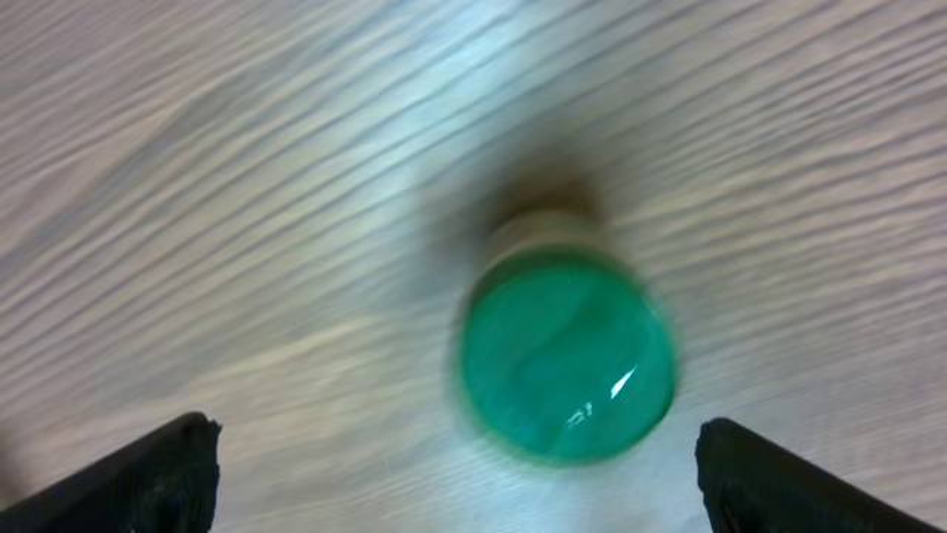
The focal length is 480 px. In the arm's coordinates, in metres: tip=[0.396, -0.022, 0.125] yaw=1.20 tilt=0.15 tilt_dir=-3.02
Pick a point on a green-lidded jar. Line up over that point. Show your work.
Green-lidded jar: at (567, 347)
Spot straight below the gripper: (481, 330)
Error right in the picture: about 0.025 m
Error up in the picture: about -0.004 m
Picture right, in the arm's axes = (cos(yaw), sin(yaw)) = (cos(1.20), sin(1.20)) = (0.362, 0.932)
Picture up, in the arm's axes = (-sin(yaw), cos(yaw)) = (-0.932, 0.362)
Move = error right * picture right + error up * picture up = 0.025 * (0.362, 0.932) + (-0.004) * (-0.932, 0.362) = (0.013, 0.022) m
New position = tip + move = (0.396, -0.022) + (0.013, 0.022) = (0.409, 0.000) m
Length of the move = sqrt(0.013^2 + 0.022^2) = 0.026 m
Lined up to begin with (within 0.02 m)? 0.026 >= 0.02, so no
